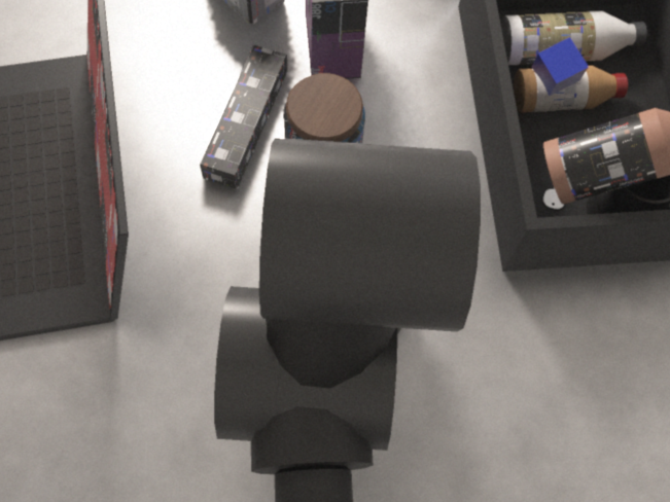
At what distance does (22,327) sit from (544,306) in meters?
0.586

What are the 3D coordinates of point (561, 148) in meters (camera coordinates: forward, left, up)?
(0.880, -0.236, 0.106)

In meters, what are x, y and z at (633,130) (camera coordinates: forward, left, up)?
(0.851, -0.300, 0.122)

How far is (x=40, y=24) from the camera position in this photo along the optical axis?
1.098 m

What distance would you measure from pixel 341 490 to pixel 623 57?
77.5cm

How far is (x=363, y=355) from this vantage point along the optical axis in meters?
0.532

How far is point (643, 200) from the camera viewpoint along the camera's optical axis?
35.66 inches

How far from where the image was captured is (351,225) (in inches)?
17.87

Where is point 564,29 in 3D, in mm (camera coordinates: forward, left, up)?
(1041, -283, 273)

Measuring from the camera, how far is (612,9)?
3.702 ft

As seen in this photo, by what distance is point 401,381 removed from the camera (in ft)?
3.051

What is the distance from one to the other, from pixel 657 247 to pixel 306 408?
561 millimetres

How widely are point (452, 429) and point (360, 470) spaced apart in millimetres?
109

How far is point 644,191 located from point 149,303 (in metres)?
0.598

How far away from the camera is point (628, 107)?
1.070 meters

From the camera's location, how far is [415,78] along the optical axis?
42.58 inches

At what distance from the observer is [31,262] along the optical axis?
95.7 centimetres
